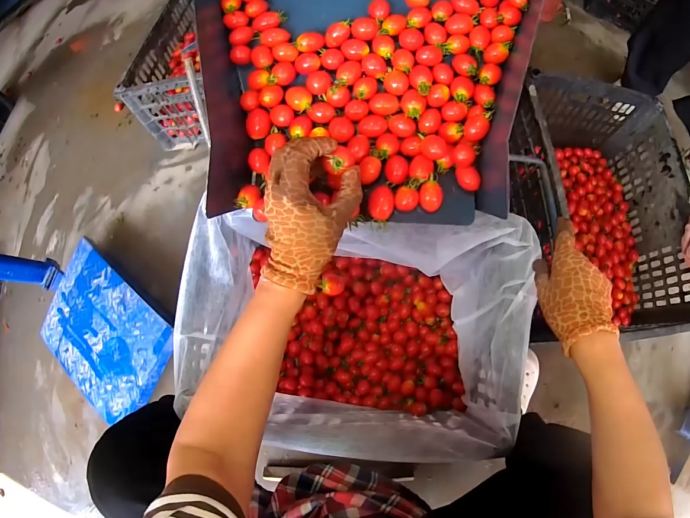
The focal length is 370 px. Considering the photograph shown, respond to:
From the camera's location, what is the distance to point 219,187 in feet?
1.119

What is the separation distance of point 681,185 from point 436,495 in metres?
0.813

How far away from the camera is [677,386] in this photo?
60.8 cm

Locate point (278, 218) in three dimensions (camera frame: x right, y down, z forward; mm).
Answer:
(-54, -34, 294)

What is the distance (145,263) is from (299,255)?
27.09 inches

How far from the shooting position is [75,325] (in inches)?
27.12

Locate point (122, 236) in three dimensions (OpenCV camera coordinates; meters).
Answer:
(-0.589, -0.074, 0.829)

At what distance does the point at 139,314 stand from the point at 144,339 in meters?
0.054

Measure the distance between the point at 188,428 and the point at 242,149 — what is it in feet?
0.931

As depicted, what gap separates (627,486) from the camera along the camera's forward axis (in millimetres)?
183

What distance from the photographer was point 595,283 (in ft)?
0.919

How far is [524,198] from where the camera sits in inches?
25.78

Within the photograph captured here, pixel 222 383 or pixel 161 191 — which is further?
pixel 161 191

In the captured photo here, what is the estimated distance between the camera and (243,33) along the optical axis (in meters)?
0.357

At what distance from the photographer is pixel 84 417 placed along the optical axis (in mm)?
732

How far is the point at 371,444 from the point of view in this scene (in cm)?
41.9

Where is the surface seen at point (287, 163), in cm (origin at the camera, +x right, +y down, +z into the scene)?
(-4.7, -7.6, 28.4)

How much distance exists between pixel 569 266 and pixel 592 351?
8.4 centimetres

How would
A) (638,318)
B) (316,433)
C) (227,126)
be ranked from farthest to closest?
(638,318) → (316,433) → (227,126)

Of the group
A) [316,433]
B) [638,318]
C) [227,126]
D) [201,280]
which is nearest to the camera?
[227,126]

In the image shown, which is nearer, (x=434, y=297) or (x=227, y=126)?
(x=227, y=126)

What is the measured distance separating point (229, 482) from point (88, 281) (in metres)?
0.709
